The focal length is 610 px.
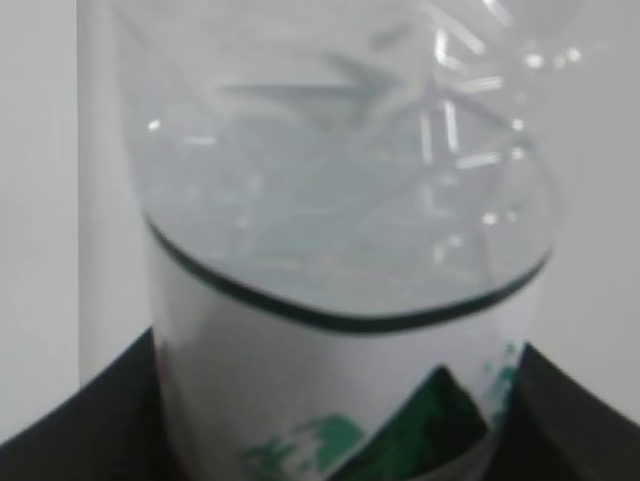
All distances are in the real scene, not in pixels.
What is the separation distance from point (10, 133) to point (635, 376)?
45.4 centimetres

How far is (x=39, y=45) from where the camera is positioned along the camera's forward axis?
20.02 inches

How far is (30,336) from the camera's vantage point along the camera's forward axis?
43.9 centimetres

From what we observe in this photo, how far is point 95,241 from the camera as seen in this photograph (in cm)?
50.1

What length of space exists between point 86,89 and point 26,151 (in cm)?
7.7

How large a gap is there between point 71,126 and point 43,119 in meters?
0.038

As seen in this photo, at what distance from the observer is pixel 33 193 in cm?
46.8

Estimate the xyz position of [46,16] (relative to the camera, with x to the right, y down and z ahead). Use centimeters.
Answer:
(-23.7, -19.4, 52.6)

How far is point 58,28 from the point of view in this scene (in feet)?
1.770

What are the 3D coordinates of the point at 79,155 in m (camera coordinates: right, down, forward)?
(-0.203, -0.072, 0.518)

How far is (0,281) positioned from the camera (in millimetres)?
419

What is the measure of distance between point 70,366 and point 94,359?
1.7cm

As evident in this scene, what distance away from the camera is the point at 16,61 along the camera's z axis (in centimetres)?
47.5

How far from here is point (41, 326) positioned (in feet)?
1.483

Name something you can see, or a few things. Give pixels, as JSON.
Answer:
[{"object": "bottle", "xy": [339, 233]}]
